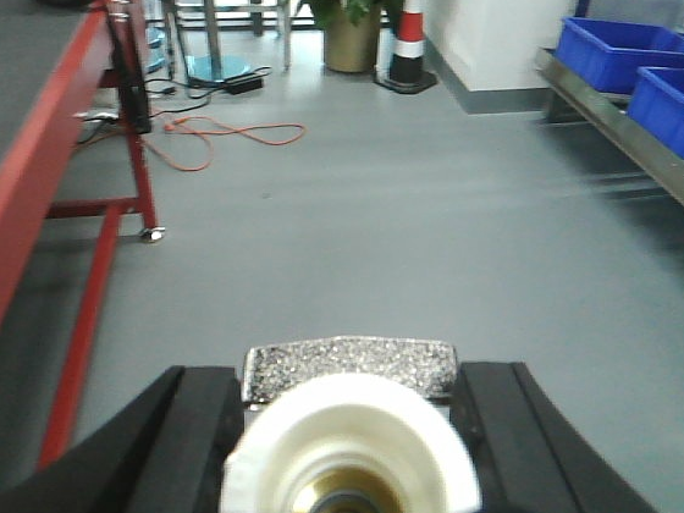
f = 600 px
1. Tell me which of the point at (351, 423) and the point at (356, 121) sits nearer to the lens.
The point at (351, 423).
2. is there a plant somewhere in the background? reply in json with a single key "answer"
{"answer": "yes"}
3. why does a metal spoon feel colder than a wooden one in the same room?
metal conducts heat away from your hand faster than wood does.
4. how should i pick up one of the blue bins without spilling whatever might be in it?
hold it by opposite sides and keep it level as you lift.
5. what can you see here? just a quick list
blue bins, traffic cone, potted plant, red-framed table, cables, gripper
